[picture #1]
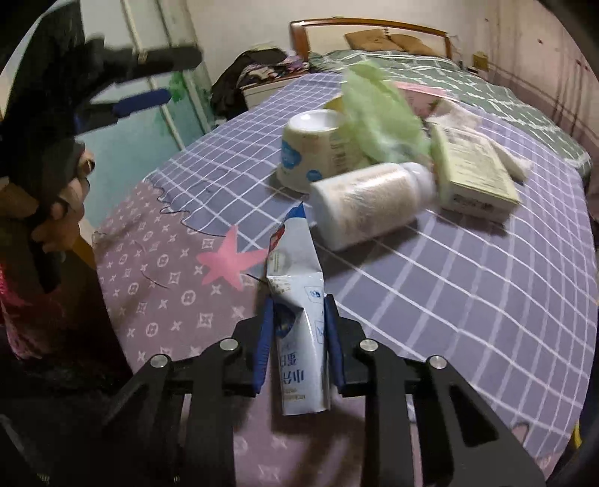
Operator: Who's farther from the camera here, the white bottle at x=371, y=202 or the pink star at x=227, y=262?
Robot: Between the white bottle at x=371, y=202 and the pink star at x=227, y=262, the more distant from the lens is the pink star.
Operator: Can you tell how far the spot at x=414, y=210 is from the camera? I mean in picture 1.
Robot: From the lens, the spot at x=414, y=210 is about 135 mm away.
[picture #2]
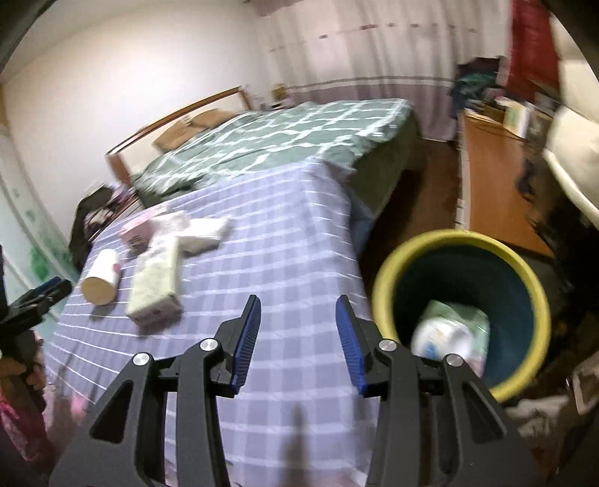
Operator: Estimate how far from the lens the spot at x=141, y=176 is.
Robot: The picture puts the spot at x=141, y=176 at a depth of 1749 mm.
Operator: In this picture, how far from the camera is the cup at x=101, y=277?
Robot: The cup at x=101, y=277 is at a depth of 257 mm.
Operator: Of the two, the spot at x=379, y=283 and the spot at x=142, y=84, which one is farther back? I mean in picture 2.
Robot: Comparing the spot at x=379, y=283 with the spot at x=142, y=84, the object at greater depth is the spot at x=142, y=84.
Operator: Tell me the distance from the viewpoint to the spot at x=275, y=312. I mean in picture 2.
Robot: Along the camera's viewing axis, the spot at x=275, y=312 is 203 mm out.
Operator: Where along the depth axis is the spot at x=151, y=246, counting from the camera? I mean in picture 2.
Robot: The range from the camera to the spot at x=151, y=246 is 326 mm.
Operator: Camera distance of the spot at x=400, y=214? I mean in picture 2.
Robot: Along the camera's viewing axis, the spot at x=400, y=214 is 1447 mm out.
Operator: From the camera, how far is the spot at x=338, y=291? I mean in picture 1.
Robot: The spot at x=338, y=291 sits 140 mm from the camera.
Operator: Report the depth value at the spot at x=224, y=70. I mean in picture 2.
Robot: The camera sees the spot at x=224, y=70 at a depth of 2263 mm.
